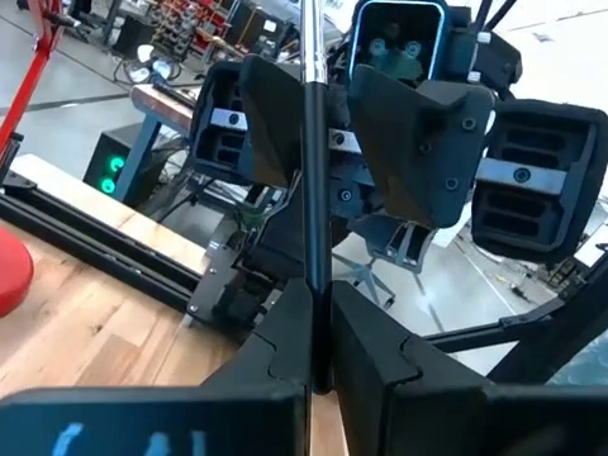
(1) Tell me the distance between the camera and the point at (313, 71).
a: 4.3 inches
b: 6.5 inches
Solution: a: 4.3 inches
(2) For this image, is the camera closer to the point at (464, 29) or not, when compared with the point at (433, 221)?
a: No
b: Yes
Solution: a: No
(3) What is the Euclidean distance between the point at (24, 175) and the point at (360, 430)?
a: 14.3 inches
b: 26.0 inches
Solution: b: 26.0 inches
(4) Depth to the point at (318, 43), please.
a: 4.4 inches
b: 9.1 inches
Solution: a: 4.4 inches
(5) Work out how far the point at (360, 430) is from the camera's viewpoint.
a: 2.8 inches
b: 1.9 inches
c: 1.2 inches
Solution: a: 2.8 inches
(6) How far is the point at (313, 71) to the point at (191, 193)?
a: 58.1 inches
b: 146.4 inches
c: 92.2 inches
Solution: c: 92.2 inches
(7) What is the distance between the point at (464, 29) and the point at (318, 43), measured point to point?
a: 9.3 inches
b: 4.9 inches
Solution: b: 4.9 inches
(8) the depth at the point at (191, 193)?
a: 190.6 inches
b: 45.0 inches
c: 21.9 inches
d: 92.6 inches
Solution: d: 92.6 inches
